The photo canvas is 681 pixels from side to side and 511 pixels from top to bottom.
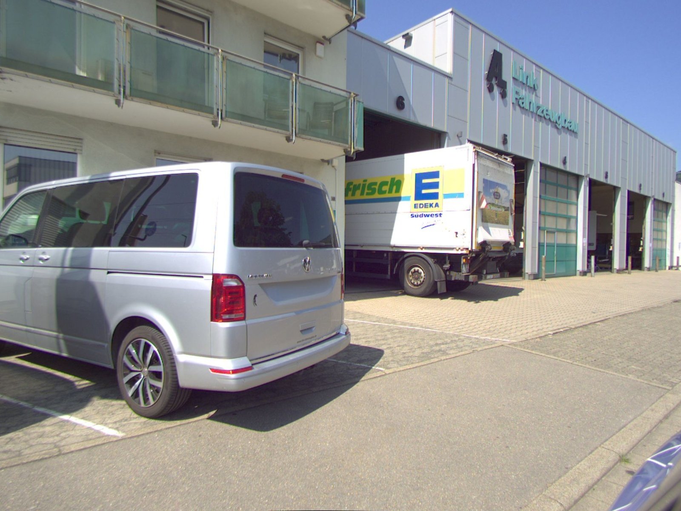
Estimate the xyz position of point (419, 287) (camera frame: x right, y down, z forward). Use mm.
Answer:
(2027, 793, 10937)

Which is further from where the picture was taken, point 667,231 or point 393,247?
point 667,231

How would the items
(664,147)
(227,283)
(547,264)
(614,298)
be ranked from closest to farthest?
(227,283), (614,298), (547,264), (664,147)

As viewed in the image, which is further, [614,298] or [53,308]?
[614,298]

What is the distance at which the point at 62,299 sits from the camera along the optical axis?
145 inches

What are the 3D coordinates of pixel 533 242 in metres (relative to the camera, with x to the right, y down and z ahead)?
(7.79, -0.53, 17.46)

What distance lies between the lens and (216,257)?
2.82 metres

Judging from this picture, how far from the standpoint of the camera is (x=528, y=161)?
17654 millimetres

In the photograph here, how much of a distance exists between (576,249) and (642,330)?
565 inches

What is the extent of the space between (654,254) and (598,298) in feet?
69.2

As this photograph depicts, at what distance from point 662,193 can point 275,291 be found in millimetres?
34412

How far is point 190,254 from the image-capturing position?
2.92m

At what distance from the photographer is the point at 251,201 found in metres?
3.07

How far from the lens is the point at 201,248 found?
2.95 meters

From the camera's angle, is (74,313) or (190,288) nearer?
(190,288)

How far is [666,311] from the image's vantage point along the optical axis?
33.9 feet

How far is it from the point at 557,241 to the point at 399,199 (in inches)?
459

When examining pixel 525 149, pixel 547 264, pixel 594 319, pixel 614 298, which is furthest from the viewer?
pixel 547 264

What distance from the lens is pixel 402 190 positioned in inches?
437

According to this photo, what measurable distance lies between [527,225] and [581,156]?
561cm

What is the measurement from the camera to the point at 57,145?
6.42 meters

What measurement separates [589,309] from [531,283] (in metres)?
5.50

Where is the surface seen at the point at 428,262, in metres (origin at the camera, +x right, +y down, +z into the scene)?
(2.20, 0.18, 10.73)
